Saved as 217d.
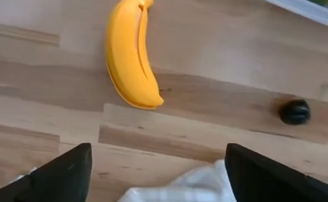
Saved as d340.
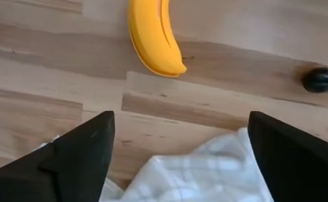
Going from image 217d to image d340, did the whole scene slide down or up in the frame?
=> up
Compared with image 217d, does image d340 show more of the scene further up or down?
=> down
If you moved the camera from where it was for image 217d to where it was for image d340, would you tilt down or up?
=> down
